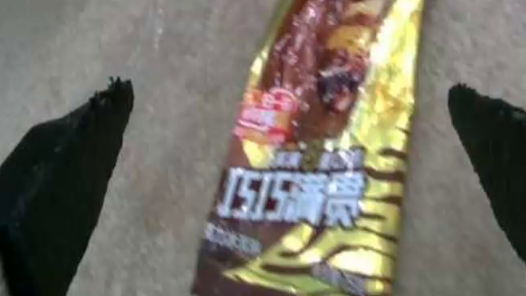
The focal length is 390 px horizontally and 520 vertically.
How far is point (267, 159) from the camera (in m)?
0.162
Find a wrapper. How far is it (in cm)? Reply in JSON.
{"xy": [333, 113], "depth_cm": 15.9}
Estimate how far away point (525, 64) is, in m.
0.152
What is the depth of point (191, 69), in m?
0.201
